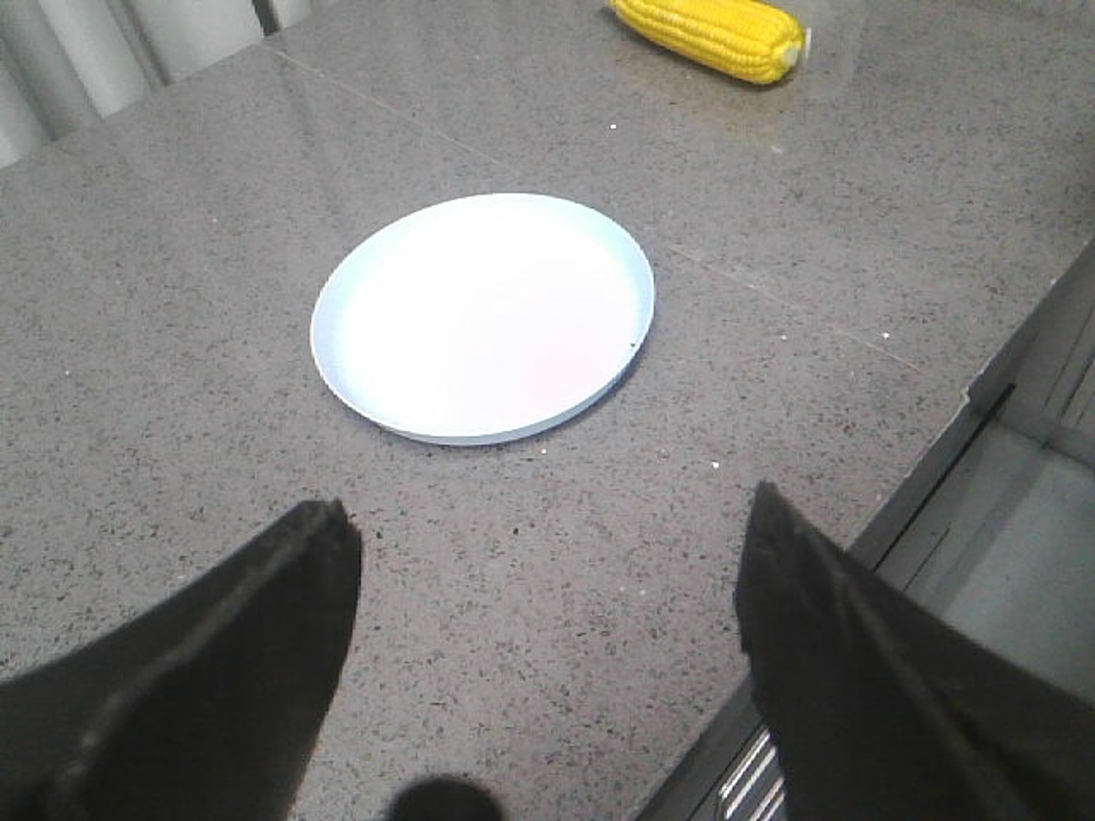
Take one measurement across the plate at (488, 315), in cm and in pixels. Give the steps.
True size ~ 18.2 cm
Edges: (312, 344), (655, 295)
Apparent size = sqrt((655 - 312)**2 + (344 - 295)**2) = 346 px
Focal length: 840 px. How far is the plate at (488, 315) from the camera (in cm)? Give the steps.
Distance from the camera = focal length * true size / apparent size = 840 * 18.2 / 346 = 44.2 cm
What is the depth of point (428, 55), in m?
0.68
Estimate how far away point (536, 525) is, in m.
0.37
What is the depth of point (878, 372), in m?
0.40
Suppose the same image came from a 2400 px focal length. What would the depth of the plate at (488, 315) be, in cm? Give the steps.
Distance from the camera = focal length * true size / apparent size = 2400 * 18.2 / 346 = 126.2 cm
